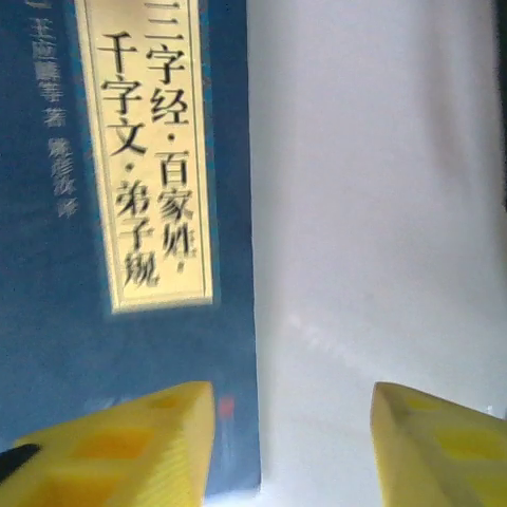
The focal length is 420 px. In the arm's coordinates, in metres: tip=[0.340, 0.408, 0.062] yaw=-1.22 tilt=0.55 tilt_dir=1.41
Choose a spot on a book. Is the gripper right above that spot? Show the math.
Book: at (102, 290)
Spot straight below the gripper: (356, 337)
Offset right in the picture ≈ -0.067 m
Offset up in the picture ≈ 0.016 m
Picture right, in the arm's axes = (cos(yaw), sin(yaw)) = (cos(-1.22), sin(-1.22)) = (0.344, -0.939)
Picture up, in the arm's axes = (-sin(yaw), cos(yaw)) = (0.939, 0.344)
Move = offset right × picture right + offset up × picture up = -0.067 × (0.344, -0.939) + 0.016 × (0.939, 0.344) = (-0.008, 0.068) m
Goal = tip + move = (0.340, 0.408) + (-0.008, 0.068) = (0.332, 0.476) m
Distance to move = √((-0.008)² + 0.068²) = 0.068 m
Lined up (within 0.02 m)? 0.068 ≥ 0.02, so no
